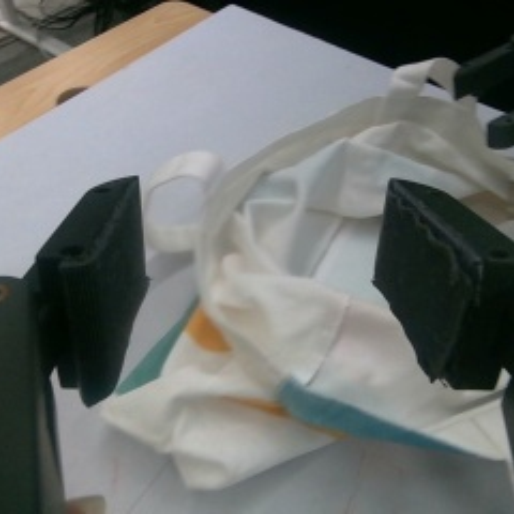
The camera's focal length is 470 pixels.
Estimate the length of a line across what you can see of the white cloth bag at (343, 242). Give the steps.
Physical size ≈ 19.8 cm
Edges: (299, 131), (426, 447)
Apparent size = √((426 − 299)² + (447 − 131)²) = 341 px
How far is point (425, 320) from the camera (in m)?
0.10
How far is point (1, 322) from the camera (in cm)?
7.0
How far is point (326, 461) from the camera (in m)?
0.26
